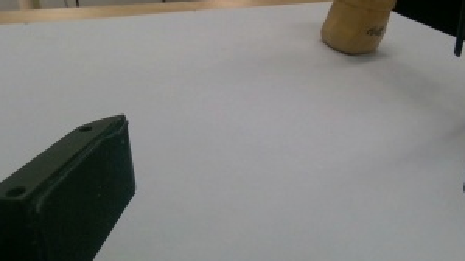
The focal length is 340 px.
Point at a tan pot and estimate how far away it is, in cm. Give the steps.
Pixel: (355, 25)
Edges: (331, 7), (385, 27)
Size in pixels = sqrt((385 - 331)^2 + (27 - 7)^2) = 58 px
Real size ≈ 7.3 cm
Distance from the camera = focal length * real size / size in pixels = 340 * 7.3 / 58 = 42.8 cm
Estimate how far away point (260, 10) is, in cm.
52.3
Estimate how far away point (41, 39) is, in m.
0.323
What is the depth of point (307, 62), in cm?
38.6
